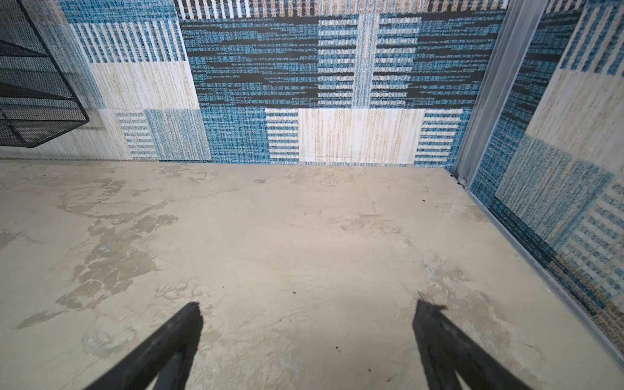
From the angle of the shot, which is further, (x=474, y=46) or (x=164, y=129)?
(x=164, y=129)

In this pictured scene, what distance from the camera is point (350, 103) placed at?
0.44 meters

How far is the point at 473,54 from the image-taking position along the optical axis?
15.13 inches

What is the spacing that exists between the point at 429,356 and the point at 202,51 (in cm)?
51.6

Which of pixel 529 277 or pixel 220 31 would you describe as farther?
pixel 220 31

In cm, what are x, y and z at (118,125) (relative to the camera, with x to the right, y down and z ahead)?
(-43.1, -14.2, 49.8)

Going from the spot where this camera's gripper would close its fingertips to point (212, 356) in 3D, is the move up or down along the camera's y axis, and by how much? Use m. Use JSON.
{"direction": "down", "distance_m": 0.082}

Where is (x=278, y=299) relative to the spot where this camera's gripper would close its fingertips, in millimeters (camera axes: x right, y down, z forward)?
(-30, 55, 136)

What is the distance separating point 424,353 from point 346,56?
0.43 m

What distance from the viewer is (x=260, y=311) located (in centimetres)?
22.0

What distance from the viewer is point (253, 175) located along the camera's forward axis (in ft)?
1.46

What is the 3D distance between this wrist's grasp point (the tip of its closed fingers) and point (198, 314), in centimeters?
4.6

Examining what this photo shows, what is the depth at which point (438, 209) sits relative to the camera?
1.137 ft

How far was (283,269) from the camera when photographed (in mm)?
260

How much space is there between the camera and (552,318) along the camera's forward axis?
211 mm

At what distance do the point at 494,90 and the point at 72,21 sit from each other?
770 millimetres

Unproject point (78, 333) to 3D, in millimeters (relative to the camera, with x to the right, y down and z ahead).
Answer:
(-216, 124, 205)

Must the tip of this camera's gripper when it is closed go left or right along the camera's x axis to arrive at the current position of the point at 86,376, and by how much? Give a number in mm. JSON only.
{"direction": "left", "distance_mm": 180}

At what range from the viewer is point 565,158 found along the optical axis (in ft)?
0.94

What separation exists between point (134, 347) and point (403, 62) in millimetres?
522

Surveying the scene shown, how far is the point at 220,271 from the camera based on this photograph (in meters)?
0.26

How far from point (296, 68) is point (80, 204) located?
439mm

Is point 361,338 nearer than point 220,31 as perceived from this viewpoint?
Yes

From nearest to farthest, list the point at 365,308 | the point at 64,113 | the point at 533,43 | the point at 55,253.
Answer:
the point at 365,308 < the point at 55,253 < the point at 533,43 < the point at 64,113

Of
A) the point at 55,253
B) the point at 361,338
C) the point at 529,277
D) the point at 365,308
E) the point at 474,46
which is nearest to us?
the point at 361,338

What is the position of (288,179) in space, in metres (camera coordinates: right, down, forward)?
(-0.039, -0.022, 0.427)

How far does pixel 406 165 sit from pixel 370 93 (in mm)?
170
